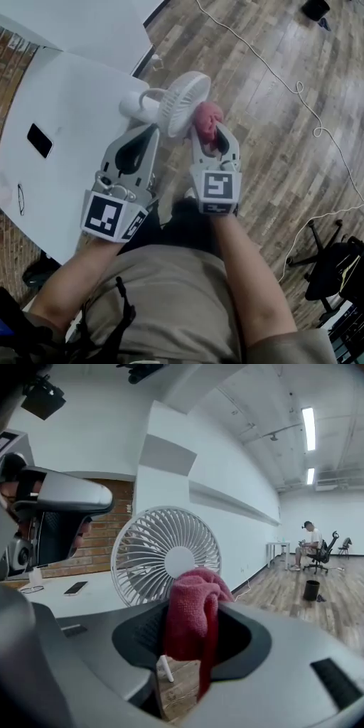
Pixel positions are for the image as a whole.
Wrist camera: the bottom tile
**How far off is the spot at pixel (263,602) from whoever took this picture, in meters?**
1.145 m

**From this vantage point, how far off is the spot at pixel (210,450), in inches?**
40.2 in

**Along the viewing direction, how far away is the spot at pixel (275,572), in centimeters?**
198.2 cm

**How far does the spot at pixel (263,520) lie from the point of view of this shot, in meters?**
2.326 m

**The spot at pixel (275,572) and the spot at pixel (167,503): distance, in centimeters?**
284.1 cm

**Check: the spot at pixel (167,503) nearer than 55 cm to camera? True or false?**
false

